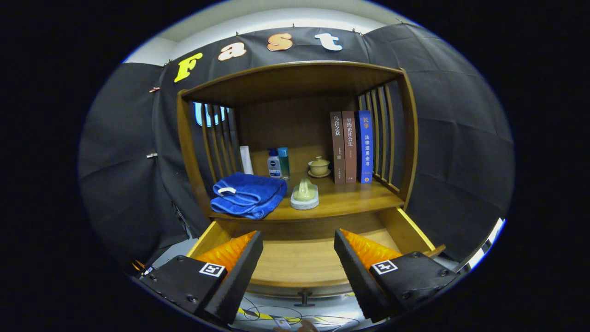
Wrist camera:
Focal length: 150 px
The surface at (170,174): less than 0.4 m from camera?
No.
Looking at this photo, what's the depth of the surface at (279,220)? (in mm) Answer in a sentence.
The surface at (279,220) is at a depth of 333 mm.
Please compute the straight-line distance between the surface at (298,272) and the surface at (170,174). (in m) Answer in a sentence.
The distance of the surface at (298,272) from the surface at (170,174) is about 1.280 m.
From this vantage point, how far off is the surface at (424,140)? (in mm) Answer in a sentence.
The surface at (424,140) has a depth from the camera of 636 mm.
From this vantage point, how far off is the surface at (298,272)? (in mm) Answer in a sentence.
In this image, the depth of the surface at (298,272) is roughly 284 mm.
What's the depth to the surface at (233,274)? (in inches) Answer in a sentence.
In camera coordinates, the surface at (233,274) has a depth of 2.5 in.
